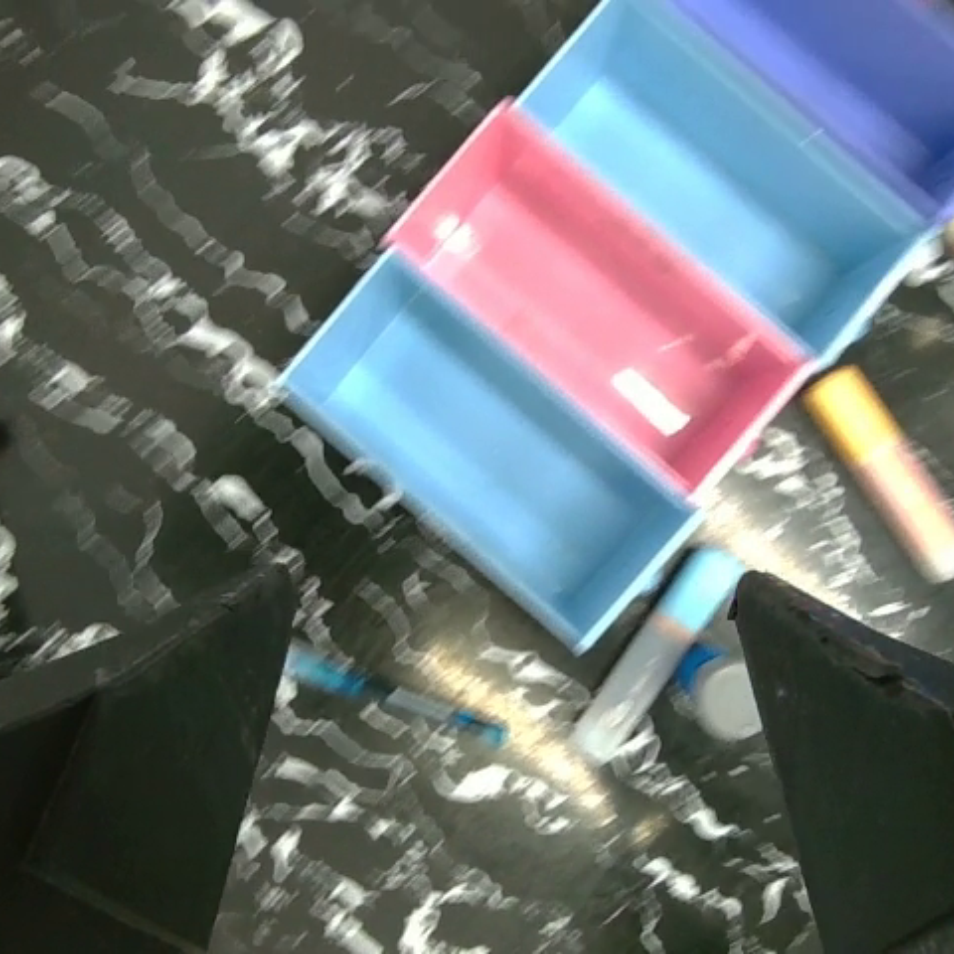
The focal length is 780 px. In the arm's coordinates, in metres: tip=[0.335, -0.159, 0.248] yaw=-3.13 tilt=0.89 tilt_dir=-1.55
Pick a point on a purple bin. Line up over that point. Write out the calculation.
Purple bin: at (905, 80)
Going straight down, the gripper lands at: (522, 534)
Offset right in the image ≈ 0.176 m
Offset up in the image ≈ 0.215 m
Image right, in the arm's axes = (cos(yaw), sin(yaw)) = (cos(-3.13), sin(-3.13)) = (-1.000, -0.012)
Image up, in the arm's axes = (-sin(yaw), cos(yaw)) = (0.012, -1.000)
Move = offset right × image right + offset up × image up = 0.176 × (-1.000, -0.012) + 0.215 × (0.012, -1.000) = (-0.173, -0.217) m
Target = tip + move = (0.335, -0.159) + (-0.173, -0.217) = (0.162, -0.376) m
Distance to move = √((-0.173)² + (-0.217)²) = 0.278 m
Lined up before the move (within 0.02 m)? 0.278 ≥ 0.02, so no
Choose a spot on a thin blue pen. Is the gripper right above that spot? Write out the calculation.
Thin blue pen: at (309, 666)
Going straight down, the gripper lands at: (522, 534)
Offset right in the image ≈ -0.104 m
Offset up in the image ≈ -0.066 m
Image right, in the arm's axes = (cos(yaw), sin(yaw)) = (cos(-3.13), sin(-3.13)) = (-1.000, -0.012)
Image up, in the arm's axes = (-sin(yaw), cos(yaw)) = (0.012, -1.000)
Move = offset right × image right + offset up × image up = -0.104 × (-1.000, -0.012) + (-0.066) × (0.012, -1.000) = (0.103, 0.067) m
Target = tip + move = (0.335, -0.159) + (0.103, 0.067) = (0.438, -0.092) m
Distance to move = √(0.103² + 0.067²) = 0.123 m
Lined up (within 0.02 m)? 0.123 ≥ 0.02, so no
